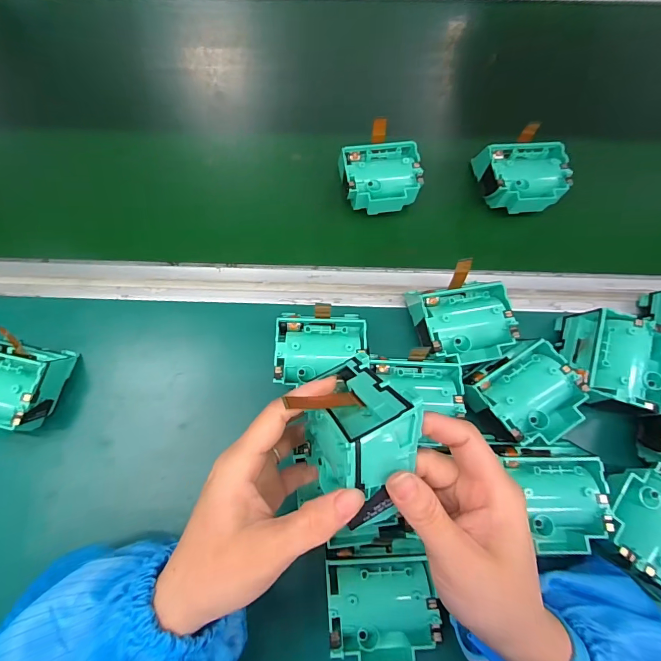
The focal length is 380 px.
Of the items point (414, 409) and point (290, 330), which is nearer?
point (414, 409)

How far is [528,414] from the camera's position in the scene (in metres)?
0.302

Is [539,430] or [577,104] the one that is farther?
[577,104]

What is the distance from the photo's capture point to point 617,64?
543mm

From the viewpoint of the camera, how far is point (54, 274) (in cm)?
36.4

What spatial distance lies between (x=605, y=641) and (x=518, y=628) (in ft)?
0.253

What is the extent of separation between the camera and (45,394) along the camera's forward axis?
0.302 m

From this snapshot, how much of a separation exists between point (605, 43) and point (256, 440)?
2.228 ft

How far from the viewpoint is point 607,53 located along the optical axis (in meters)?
0.535

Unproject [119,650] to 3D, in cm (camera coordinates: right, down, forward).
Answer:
(-9.9, 14.9, 17.6)

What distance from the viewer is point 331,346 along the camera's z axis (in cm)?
31.1

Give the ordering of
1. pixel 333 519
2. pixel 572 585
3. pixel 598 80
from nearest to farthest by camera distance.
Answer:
pixel 333 519
pixel 572 585
pixel 598 80

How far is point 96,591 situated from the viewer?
19.7cm

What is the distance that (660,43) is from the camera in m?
0.535

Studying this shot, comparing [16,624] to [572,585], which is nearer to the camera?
[16,624]

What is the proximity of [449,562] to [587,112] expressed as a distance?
0.654 m

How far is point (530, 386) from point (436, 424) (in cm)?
15.0

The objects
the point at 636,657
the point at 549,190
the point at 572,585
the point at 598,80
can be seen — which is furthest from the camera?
the point at 598,80

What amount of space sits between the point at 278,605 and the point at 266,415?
19.5 centimetres

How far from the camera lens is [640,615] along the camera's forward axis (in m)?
0.248

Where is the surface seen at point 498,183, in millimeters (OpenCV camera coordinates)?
(159, -140, 375)

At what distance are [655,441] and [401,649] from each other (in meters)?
0.242

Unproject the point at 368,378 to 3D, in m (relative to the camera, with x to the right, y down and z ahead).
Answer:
(0.021, 0.028, 0.224)
